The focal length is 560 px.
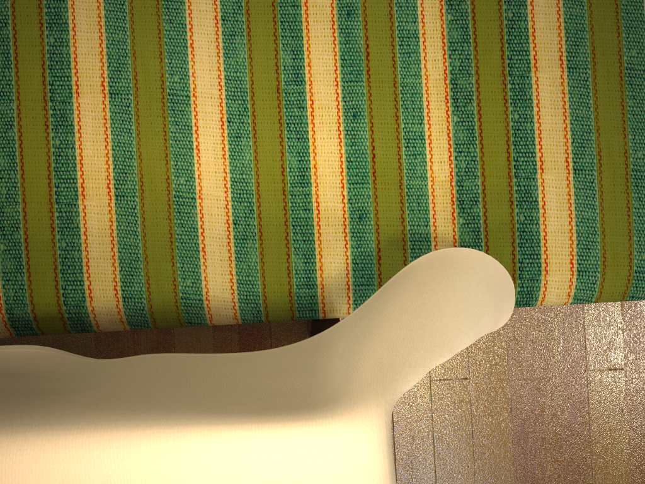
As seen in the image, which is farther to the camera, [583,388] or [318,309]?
[583,388]

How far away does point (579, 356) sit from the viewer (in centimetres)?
127

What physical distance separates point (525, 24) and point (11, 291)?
962 millimetres

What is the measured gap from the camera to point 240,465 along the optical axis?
0.51 m

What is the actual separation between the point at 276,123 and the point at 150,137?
0.68ft

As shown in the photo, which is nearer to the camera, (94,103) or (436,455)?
(94,103)

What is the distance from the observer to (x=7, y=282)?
3.04 feet

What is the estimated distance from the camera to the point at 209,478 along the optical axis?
51cm

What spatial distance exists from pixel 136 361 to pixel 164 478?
0.25m

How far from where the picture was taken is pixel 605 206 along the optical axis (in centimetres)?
93

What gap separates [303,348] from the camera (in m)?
0.74

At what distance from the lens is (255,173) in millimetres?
925

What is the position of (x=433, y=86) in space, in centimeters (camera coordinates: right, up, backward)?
(18, 26, -93)

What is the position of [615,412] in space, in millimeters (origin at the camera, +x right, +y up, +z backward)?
(668, -388, -1273)

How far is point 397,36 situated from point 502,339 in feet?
2.37

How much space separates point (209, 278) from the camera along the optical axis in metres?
0.93

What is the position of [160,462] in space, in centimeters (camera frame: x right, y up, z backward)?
(-15, -20, -51)

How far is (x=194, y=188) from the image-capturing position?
924 millimetres

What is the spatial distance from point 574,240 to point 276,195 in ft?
1.65

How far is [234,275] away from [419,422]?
2.02ft
